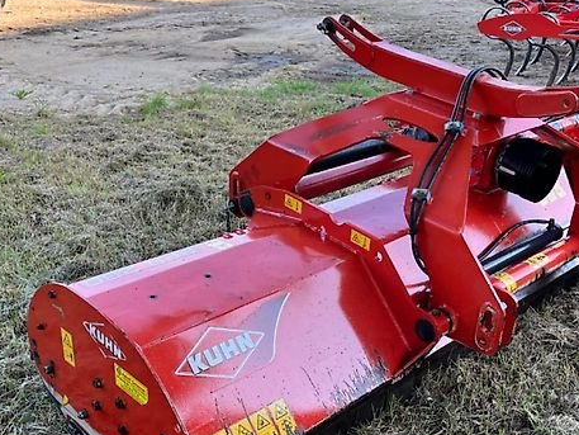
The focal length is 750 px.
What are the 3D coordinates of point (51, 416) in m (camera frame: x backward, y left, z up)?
(-2.62, 0.82, -0.69)

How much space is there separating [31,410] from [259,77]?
5253 mm

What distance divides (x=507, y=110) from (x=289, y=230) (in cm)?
89

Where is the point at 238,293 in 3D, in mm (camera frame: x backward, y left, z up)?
(-2297, 152, -232)

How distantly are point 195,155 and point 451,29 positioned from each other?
5.84 m

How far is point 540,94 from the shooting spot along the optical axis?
223 centimetres

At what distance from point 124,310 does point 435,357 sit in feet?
3.69

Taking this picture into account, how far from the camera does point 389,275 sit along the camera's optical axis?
246 cm

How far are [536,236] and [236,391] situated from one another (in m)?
1.46

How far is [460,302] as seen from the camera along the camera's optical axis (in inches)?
90.7

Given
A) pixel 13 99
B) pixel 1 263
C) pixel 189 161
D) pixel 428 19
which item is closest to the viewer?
pixel 1 263

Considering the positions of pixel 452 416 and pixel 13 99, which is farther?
pixel 13 99

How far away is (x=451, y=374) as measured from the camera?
274 centimetres

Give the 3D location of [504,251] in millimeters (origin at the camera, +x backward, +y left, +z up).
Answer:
(-2817, -822, -129)

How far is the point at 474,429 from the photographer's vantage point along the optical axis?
251cm

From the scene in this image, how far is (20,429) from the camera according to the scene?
101 inches

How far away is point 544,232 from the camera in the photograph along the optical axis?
293cm

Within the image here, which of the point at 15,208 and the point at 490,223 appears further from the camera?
the point at 15,208

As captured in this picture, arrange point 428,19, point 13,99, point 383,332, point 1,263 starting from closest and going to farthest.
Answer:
point 383,332, point 1,263, point 13,99, point 428,19

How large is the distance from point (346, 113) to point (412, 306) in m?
0.78

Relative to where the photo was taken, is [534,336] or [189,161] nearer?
[534,336]

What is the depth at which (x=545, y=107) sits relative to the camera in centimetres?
222

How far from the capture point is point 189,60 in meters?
8.25
